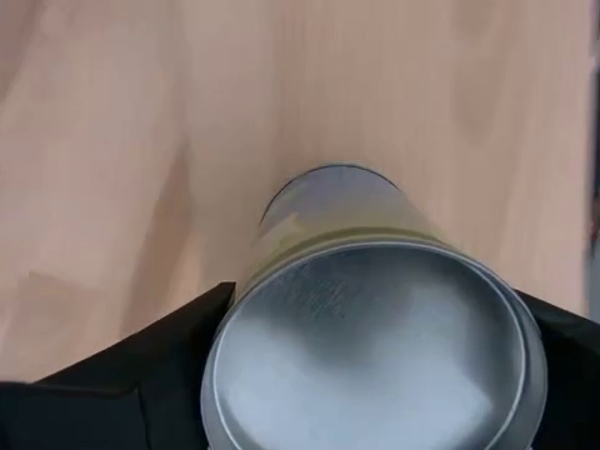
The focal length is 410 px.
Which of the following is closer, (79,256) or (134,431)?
(134,431)

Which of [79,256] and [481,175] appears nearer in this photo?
[481,175]

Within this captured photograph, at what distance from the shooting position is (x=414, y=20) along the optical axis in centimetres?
17.5

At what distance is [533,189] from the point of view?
20.0 centimetres

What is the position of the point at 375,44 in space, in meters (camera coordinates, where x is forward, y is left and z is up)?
(0.173, -0.033, 0.078)

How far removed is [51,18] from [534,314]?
1.072 ft

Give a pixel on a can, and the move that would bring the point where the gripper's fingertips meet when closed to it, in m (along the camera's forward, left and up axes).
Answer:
(365, 338), offset (-0.019, 0.002, -0.006)

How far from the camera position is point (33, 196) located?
28.6cm

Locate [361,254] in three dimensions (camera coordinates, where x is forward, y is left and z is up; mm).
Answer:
(87, -13, -6)

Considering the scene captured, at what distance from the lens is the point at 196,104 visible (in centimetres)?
16.4

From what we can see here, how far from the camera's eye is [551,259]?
0.210 meters

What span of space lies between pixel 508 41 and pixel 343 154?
0.097 m

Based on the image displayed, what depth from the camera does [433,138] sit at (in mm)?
184

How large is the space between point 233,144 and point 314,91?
4.1 cm

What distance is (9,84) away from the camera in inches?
10.82

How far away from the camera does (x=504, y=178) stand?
195 millimetres

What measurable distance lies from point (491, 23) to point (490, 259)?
11.3cm

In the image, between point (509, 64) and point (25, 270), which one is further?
point (25, 270)
